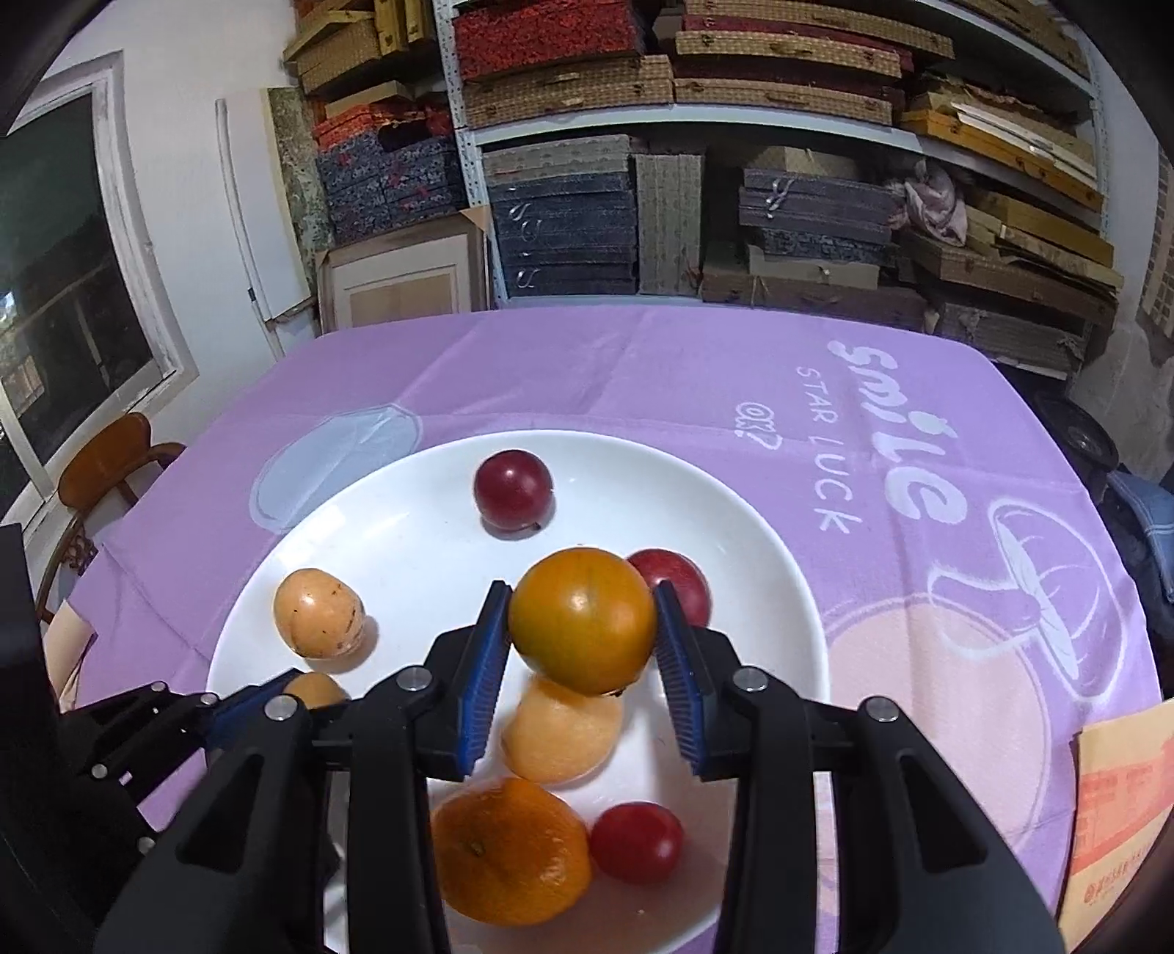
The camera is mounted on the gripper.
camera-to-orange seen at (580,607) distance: 10.0 centimetres.
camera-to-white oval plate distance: 23.2 centimetres.
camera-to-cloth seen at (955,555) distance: 18.5 centimetres.
